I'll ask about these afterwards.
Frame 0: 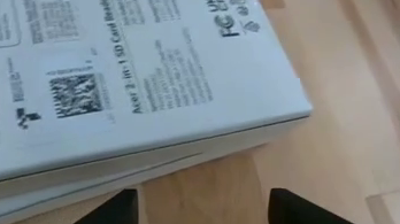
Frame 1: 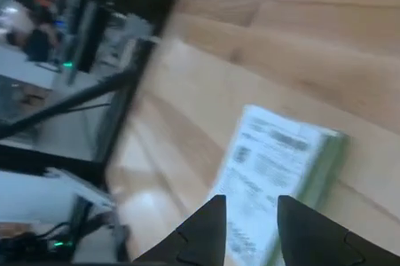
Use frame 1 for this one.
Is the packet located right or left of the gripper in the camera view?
right

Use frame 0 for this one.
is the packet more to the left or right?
left

